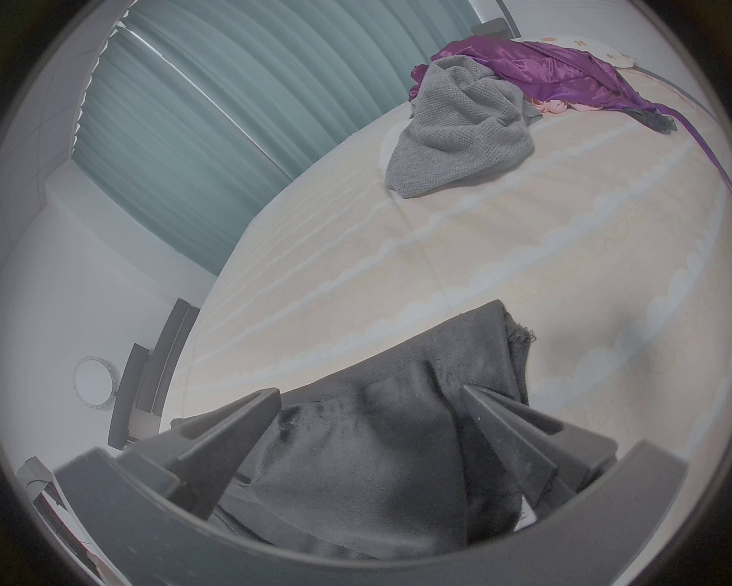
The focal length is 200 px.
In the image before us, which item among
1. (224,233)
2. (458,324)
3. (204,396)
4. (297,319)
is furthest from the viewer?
(224,233)

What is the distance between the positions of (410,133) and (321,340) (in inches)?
9.99

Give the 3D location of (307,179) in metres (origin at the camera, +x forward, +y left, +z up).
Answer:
(0.742, 0.244, 0.479)

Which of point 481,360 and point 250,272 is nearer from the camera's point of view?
point 481,360

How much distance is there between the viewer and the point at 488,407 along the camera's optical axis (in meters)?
0.062

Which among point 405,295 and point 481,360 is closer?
point 481,360

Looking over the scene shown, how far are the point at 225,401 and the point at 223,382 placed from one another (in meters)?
0.040

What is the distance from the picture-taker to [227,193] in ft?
4.398

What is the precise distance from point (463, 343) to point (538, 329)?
0.044 m

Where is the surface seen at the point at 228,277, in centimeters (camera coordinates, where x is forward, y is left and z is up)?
(64.6, 51.5, 5.8)

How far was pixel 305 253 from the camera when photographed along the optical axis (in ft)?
0.985

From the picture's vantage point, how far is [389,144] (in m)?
0.258

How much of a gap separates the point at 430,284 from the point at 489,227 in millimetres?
66

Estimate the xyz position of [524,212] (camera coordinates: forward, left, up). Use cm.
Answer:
(11.9, -12.0, 6.1)

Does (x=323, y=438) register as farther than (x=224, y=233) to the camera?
No

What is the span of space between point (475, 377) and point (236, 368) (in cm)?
30.5

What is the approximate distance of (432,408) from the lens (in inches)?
3.35

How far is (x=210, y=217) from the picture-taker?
58.52 inches

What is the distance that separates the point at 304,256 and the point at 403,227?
17.0 centimetres

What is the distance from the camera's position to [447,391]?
3.47 inches

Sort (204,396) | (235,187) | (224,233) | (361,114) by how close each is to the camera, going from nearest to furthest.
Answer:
(204,396)
(361,114)
(235,187)
(224,233)

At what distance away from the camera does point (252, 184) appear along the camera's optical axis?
1314 millimetres

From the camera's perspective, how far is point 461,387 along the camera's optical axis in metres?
0.082
